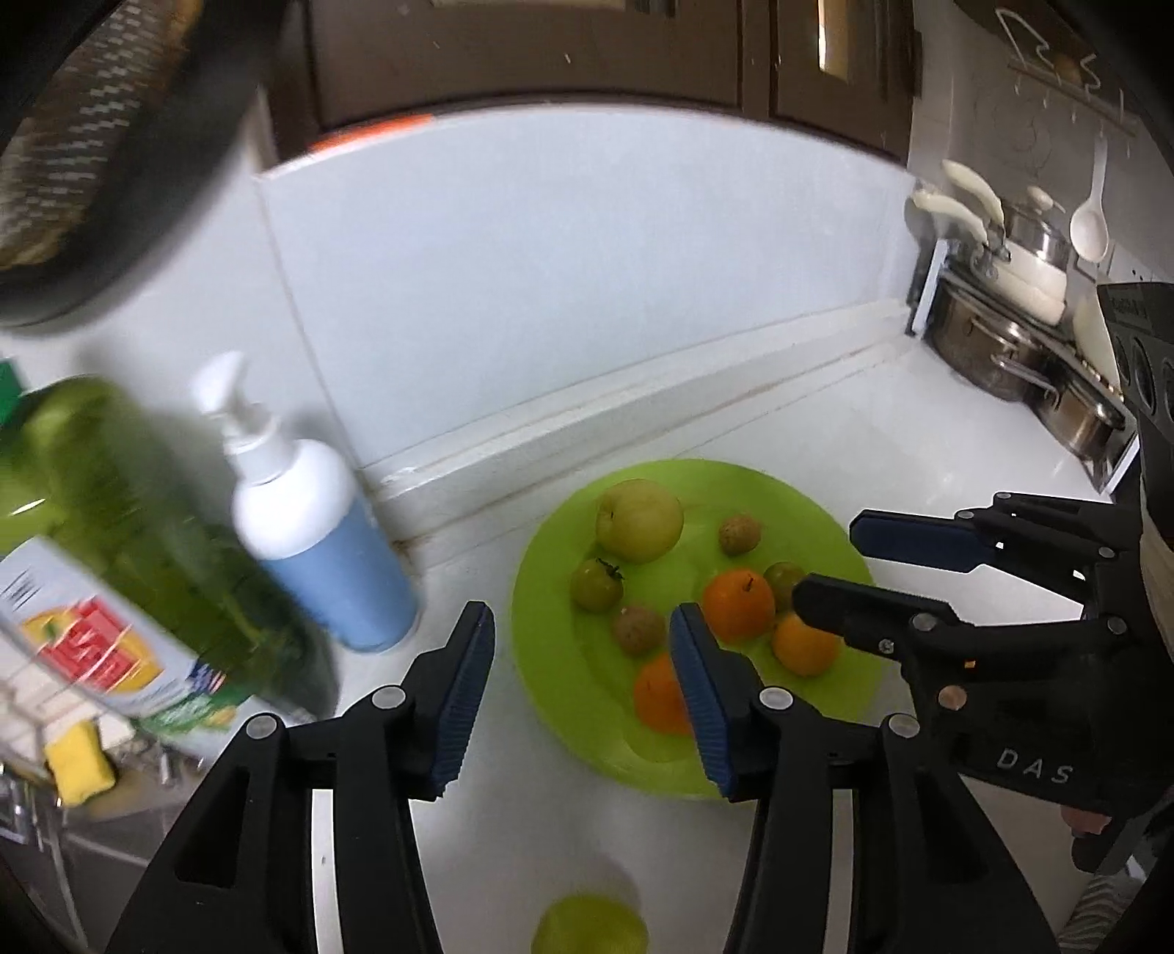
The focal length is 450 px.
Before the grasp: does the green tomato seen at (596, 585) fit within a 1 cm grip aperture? nope
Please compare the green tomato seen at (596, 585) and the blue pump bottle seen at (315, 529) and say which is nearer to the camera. That's the blue pump bottle.
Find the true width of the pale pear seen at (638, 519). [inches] Around 2.0 in, I'd say.
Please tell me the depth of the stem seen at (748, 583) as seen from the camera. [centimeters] That's 21.9 cm.
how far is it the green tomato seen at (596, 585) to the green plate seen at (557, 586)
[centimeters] Approximately 2.6 cm.
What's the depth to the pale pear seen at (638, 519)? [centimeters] 24.7 cm, roughly.
